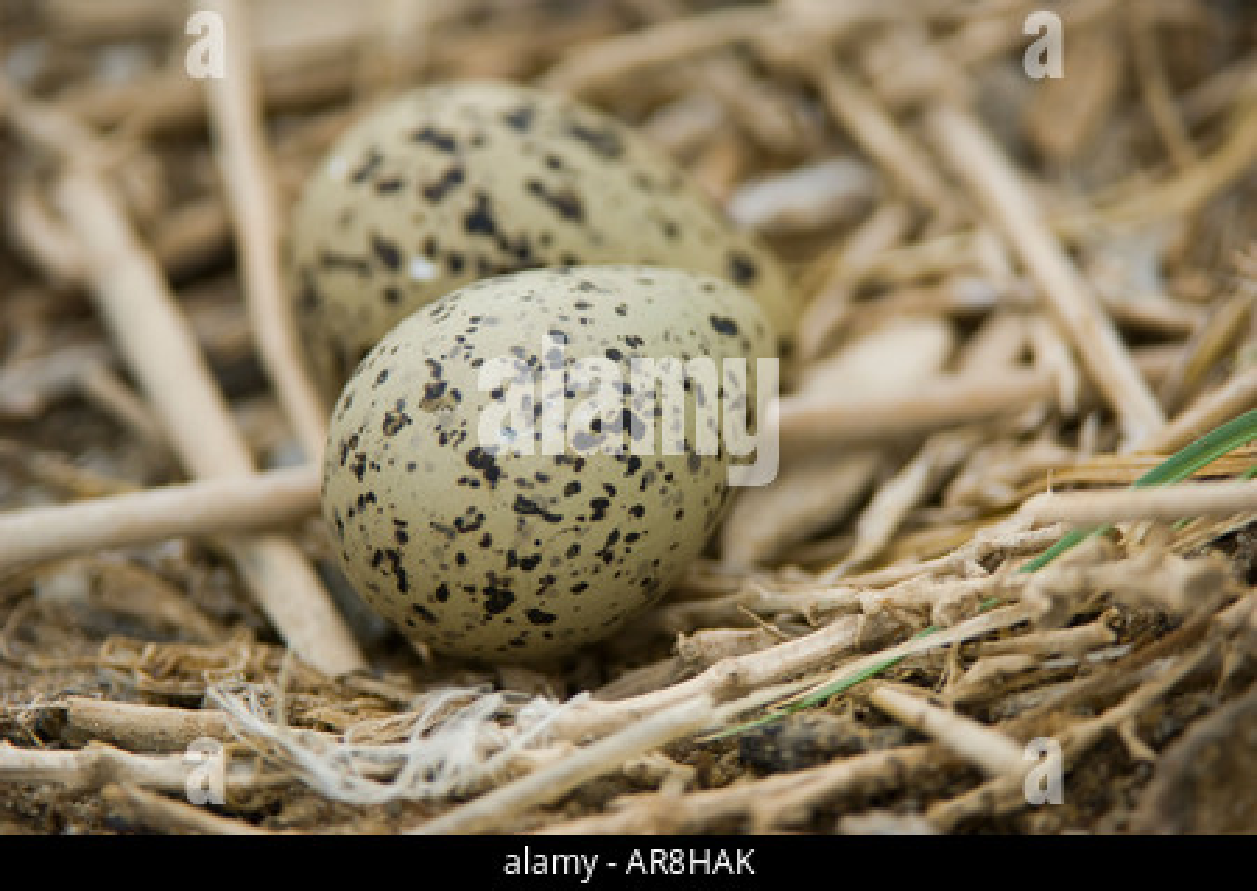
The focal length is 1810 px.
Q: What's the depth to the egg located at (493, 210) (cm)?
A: 16.4 cm
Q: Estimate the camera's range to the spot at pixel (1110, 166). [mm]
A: 206 mm
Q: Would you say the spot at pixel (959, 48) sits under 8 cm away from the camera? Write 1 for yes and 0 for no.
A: 0
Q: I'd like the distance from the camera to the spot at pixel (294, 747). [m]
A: 0.131 m
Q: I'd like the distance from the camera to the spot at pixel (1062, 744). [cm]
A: 12.5 cm
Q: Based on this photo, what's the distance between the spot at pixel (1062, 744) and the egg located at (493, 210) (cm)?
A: 7.1 cm
